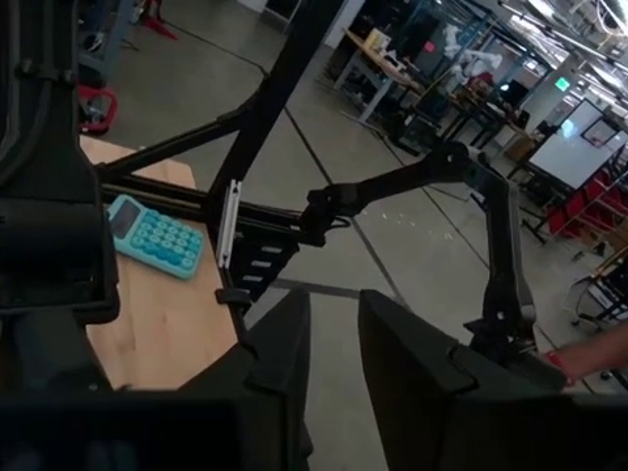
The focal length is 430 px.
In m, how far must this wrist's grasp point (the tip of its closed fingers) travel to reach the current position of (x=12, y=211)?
0.232

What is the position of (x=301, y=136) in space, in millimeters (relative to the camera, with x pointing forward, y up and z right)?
(3902, 908, -120)

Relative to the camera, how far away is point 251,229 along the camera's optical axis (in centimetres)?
83.9

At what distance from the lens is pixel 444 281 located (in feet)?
10.940

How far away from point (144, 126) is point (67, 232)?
257.9 cm

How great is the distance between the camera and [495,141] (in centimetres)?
497.2

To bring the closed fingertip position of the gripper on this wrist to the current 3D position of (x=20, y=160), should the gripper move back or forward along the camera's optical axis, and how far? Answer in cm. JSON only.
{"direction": "forward", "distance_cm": 14.0}

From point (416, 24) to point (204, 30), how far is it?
244.7 centimetres

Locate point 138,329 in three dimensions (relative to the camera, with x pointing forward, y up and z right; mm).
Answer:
(542, -122, -229)

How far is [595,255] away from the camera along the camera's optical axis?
4792 millimetres

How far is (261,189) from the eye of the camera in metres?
2.787

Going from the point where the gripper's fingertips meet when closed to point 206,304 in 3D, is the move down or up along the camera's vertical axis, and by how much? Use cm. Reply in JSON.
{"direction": "down", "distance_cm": 8.5}

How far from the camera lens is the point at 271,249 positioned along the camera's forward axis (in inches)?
34.76

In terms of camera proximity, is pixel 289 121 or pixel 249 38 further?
pixel 249 38

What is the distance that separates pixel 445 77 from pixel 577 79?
1.559 m

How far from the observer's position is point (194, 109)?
3.143 m

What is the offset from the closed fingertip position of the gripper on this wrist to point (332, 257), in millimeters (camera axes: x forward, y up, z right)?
(2653, -120, 112)

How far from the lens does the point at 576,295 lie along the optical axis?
4.393 meters

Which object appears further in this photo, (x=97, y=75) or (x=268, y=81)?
(x=97, y=75)

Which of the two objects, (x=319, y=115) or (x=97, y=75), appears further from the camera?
(x=319, y=115)

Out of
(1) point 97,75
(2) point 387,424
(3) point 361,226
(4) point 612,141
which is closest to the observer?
(2) point 387,424

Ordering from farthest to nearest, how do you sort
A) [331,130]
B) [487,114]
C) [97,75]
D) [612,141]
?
[487,114], [331,130], [612,141], [97,75]

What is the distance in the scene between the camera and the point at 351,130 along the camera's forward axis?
191.16 inches

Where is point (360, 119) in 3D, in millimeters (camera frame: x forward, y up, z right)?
(5017, 1364, 540)

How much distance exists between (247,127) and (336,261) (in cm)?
210.4

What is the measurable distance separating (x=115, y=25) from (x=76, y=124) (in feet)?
8.137

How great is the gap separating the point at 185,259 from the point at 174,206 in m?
0.145
